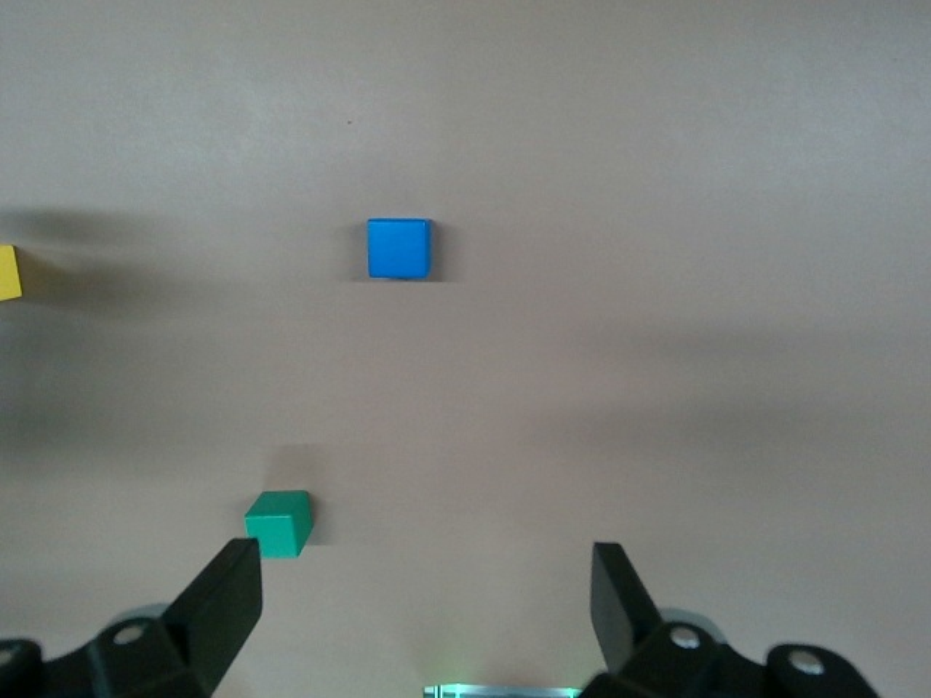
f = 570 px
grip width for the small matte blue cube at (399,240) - 5.2cm
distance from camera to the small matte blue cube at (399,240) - 48.0cm
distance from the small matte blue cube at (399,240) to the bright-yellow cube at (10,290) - 38.4cm
